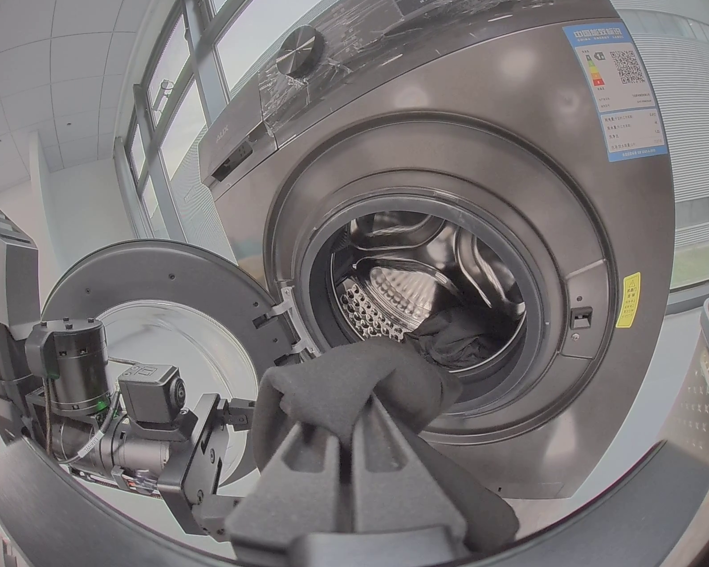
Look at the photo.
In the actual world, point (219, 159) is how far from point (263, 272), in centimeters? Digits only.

19.9

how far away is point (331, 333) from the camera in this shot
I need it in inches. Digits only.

15.2

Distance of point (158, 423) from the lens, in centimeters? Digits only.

10.5

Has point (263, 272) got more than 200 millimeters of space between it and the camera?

Yes

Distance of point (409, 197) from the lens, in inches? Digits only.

8.0

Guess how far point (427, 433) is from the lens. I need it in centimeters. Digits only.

35.1

